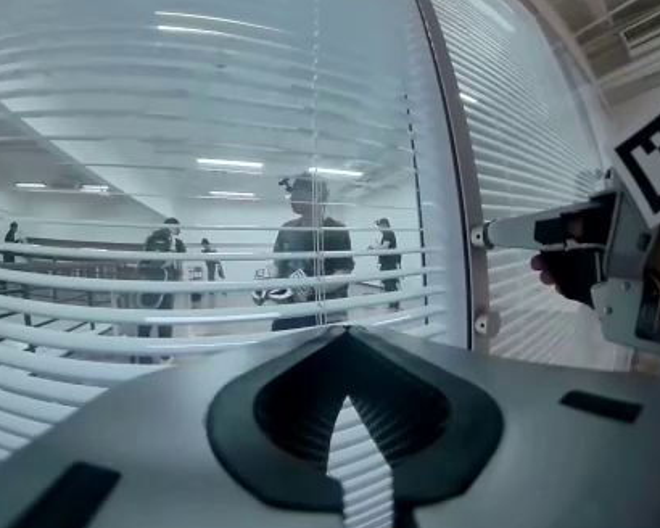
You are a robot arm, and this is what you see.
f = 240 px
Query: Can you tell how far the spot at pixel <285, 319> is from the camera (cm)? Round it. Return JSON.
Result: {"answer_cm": 19}
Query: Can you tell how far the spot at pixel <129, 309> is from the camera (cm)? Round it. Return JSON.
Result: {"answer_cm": 15}
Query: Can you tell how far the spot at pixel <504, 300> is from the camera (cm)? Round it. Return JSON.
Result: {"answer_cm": 29}
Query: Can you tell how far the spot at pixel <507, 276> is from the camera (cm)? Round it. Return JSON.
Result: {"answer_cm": 29}
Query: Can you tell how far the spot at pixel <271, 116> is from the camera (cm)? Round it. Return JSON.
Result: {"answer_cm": 18}
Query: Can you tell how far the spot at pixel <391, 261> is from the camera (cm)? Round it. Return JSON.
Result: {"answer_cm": 23}
